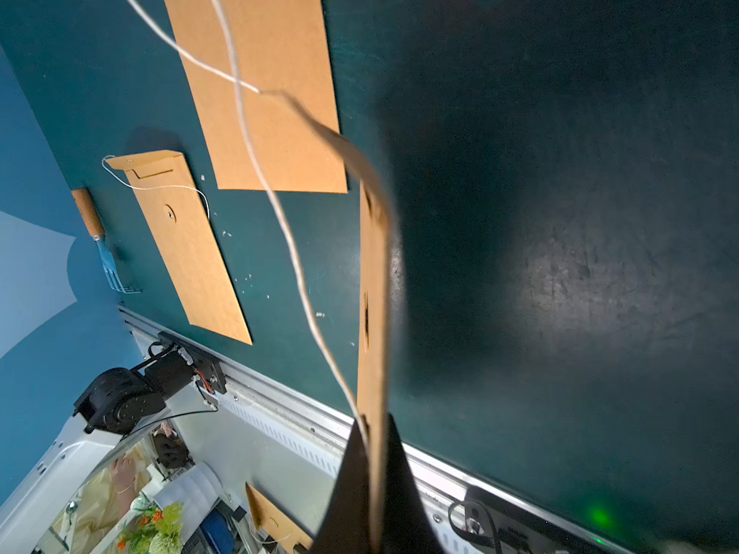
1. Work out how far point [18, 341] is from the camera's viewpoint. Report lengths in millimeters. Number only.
634
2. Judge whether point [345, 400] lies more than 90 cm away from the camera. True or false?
False
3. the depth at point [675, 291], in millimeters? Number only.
151
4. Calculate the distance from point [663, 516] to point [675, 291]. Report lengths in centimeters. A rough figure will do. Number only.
15
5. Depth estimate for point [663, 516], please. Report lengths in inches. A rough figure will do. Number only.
8
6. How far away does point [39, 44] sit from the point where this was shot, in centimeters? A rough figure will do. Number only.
43
